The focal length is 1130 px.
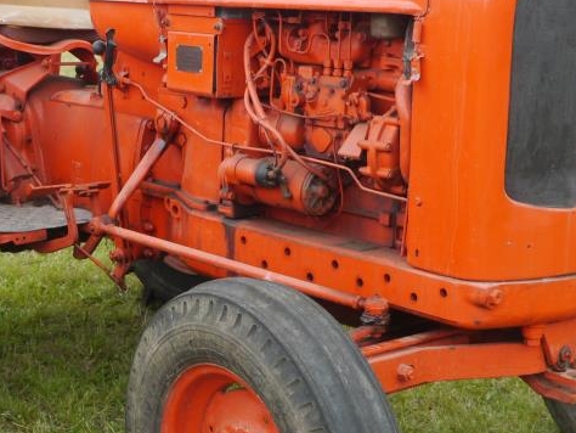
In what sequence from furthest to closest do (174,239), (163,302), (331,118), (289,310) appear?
(163,302)
(174,239)
(331,118)
(289,310)

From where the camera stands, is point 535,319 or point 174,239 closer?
point 535,319

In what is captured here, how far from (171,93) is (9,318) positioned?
1.73 meters

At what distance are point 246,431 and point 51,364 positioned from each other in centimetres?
184

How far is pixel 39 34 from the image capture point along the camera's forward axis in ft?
14.6

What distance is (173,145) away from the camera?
12.0 feet

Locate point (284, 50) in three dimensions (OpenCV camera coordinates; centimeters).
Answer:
(-1, -47, 317)

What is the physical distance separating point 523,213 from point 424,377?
0.47 meters

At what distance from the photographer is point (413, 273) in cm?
288

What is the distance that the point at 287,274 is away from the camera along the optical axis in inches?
127

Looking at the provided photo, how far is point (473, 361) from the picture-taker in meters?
2.91

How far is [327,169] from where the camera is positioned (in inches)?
125

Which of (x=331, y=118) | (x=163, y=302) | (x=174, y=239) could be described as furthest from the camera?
(x=163, y=302)

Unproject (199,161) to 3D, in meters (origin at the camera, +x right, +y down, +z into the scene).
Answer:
(-0.28, -0.17, 3.53)

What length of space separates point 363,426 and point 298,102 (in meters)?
1.07

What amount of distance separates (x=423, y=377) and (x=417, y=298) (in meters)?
0.20

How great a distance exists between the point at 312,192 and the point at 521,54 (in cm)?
72

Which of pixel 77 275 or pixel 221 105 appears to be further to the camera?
pixel 77 275

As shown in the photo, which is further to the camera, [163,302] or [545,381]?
[163,302]

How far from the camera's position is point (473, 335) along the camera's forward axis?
3.05 meters

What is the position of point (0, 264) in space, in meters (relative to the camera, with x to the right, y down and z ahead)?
(-1.45, 0.24, 5.65)

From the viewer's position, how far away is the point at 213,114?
3.45 metres

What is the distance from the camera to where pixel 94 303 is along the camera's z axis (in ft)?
16.9
